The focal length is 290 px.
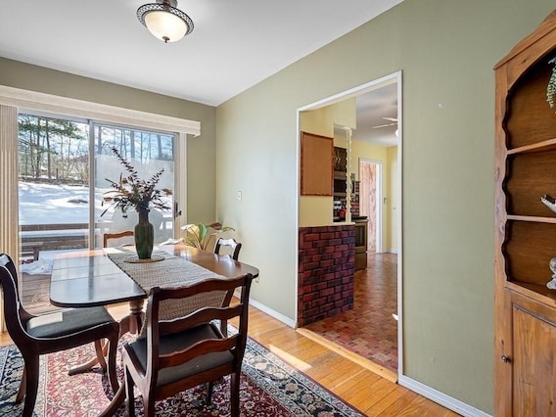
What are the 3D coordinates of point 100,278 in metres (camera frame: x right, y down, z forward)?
(-1.01, 0.40, 1.67)

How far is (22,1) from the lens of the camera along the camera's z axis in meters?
1.96

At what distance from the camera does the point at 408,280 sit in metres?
1.97

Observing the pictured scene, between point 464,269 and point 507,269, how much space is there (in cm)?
43

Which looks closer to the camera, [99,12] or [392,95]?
[99,12]

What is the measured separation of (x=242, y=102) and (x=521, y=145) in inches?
116

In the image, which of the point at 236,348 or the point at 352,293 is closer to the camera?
the point at 236,348

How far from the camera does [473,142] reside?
64.8 inches

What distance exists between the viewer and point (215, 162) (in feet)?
13.7

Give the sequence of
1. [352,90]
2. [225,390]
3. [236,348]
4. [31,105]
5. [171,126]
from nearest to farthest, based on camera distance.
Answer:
[236,348] < [225,390] < [352,90] < [31,105] < [171,126]

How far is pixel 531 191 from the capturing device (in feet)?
4.25

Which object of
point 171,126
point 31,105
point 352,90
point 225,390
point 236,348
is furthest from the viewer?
point 171,126

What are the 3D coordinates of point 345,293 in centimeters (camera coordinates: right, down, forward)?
(75, 94, 329)

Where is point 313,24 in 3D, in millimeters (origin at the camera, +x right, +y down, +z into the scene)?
(272, -1402, 2254)

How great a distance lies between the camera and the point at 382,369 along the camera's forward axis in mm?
2134

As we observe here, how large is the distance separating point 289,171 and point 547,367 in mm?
2266

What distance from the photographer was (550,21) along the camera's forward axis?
1.04 metres

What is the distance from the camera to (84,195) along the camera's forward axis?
10.7ft

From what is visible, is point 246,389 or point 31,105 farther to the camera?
point 31,105

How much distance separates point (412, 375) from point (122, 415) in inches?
69.0

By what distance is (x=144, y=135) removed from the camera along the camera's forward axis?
3668mm

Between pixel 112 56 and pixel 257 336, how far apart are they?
2920 mm

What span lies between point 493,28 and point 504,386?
1.72 metres
